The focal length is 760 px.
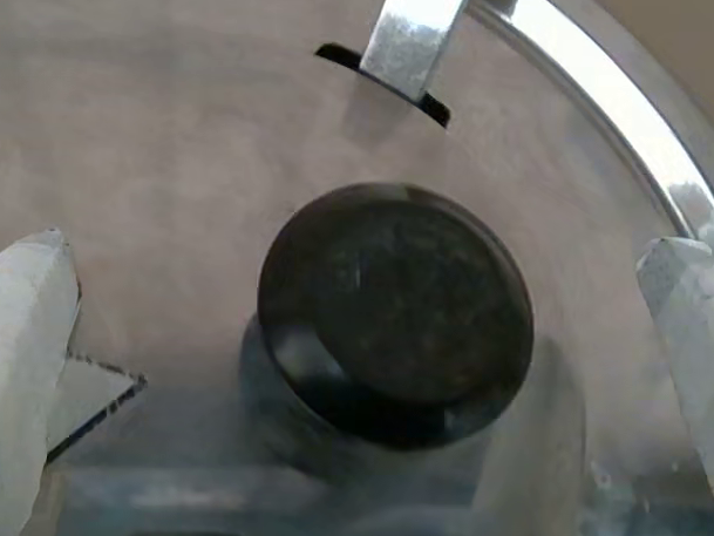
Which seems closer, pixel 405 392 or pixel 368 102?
pixel 405 392

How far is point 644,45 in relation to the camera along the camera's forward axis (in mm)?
196

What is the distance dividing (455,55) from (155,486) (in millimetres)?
124

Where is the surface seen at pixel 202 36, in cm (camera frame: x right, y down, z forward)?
(-3.4, -5.0, 16.4)

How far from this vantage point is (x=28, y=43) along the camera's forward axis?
153mm

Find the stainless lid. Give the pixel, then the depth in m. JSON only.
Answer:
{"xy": [154, 157], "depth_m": 0.148}

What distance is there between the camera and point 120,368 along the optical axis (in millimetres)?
128

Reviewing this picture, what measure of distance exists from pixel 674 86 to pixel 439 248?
3.73 inches

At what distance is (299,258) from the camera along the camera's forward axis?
12.0cm

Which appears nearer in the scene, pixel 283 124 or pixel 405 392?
pixel 405 392

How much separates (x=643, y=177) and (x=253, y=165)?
0.293ft

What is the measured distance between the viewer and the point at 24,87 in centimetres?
14.8

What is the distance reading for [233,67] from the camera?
0.532 feet

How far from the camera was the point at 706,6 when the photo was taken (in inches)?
8.19

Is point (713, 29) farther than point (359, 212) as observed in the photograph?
Yes

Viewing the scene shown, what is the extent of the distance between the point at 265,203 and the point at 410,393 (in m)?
0.055

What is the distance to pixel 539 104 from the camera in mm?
181

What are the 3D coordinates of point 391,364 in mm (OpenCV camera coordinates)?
(5, 14, 113)
